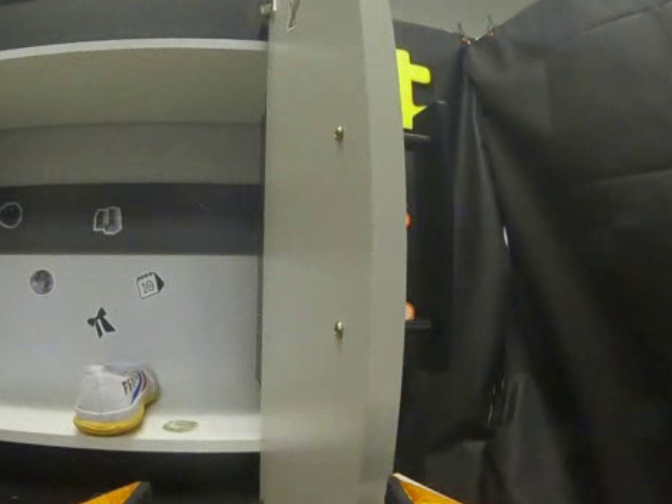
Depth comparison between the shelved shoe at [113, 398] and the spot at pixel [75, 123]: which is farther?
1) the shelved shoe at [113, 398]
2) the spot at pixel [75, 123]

2

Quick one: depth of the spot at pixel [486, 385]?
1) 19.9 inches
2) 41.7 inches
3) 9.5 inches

2

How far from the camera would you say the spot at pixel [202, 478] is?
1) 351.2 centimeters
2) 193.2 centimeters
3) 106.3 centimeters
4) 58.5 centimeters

4

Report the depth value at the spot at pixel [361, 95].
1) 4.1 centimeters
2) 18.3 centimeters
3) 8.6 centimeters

2

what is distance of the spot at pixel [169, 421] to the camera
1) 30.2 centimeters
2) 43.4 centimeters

2

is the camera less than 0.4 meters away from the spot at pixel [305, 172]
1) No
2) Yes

2

